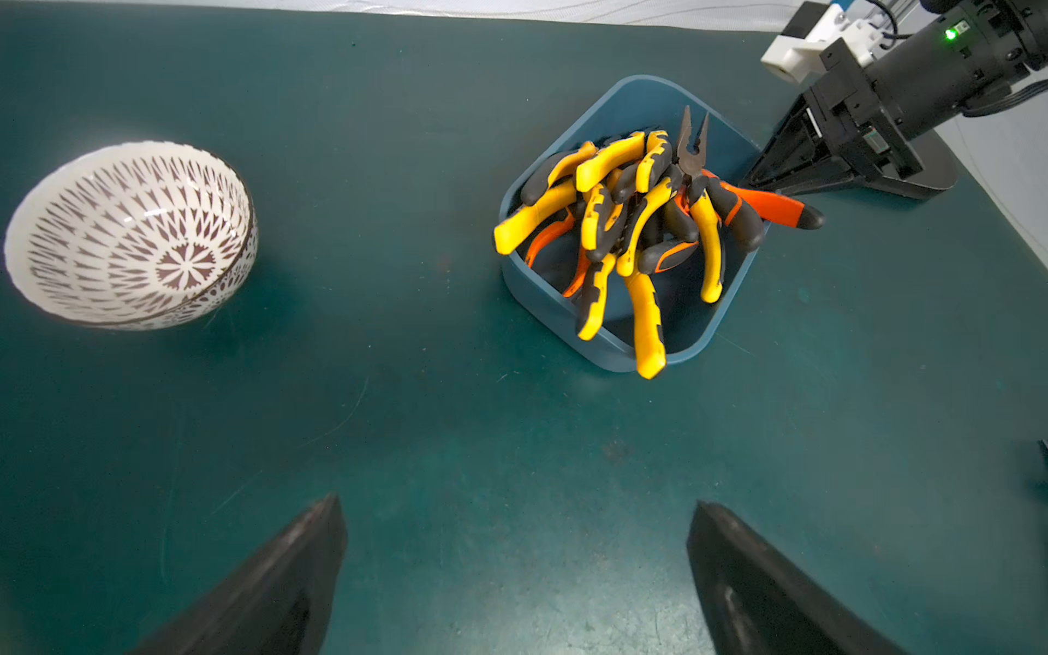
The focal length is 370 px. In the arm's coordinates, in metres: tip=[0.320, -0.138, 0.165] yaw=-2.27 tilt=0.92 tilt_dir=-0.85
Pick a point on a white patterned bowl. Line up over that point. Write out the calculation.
White patterned bowl: at (132, 239)
Where the gripper would land: (472, 509)
Gap right in the picture ≈ -0.228 m
Gap up in the picture ≈ 0.147 m
Picture right, in the arm's axes = (cos(yaw), sin(yaw)) = (cos(-2.27), sin(-2.27)) = (-0.644, -0.765)
Picture up, in the arm's axes = (-sin(yaw), cos(yaw)) = (0.765, -0.644)
Move = gap right · picture right + gap up · picture up = -0.228 · (-0.644, -0.765) + 0.147 · (0.765, -0.644) = (0.259, 0.080) m
Target = tip + move = (0.320, -0.138) + (0.259, 0.080) = (0.579, -0.058) m
Distance to move = √(0.259² + 0.080²) = 0.271 m
Lined up before moving (within 0.02 m)? 0.271 ≥ 0.02, so no
